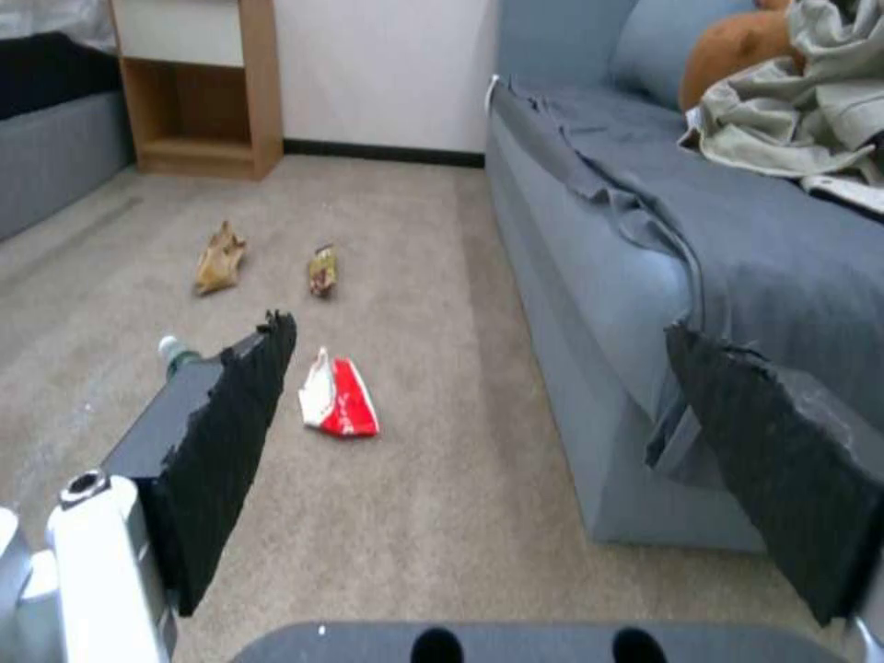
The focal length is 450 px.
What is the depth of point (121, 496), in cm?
6.3
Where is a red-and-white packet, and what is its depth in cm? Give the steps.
Pixel: (336, 401)
Edges: (305, 381), (376, 414)
Size in the image = sqrt((376 - 305)**2 + (414 - 381)**2) = 78 px
Physical size ~ 12.9 cm
Depth = focal length * physical size / size in the image = 450 * 12.9 / 78 = 74.4 cm
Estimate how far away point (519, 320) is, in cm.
98.2
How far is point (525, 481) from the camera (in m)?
0.647
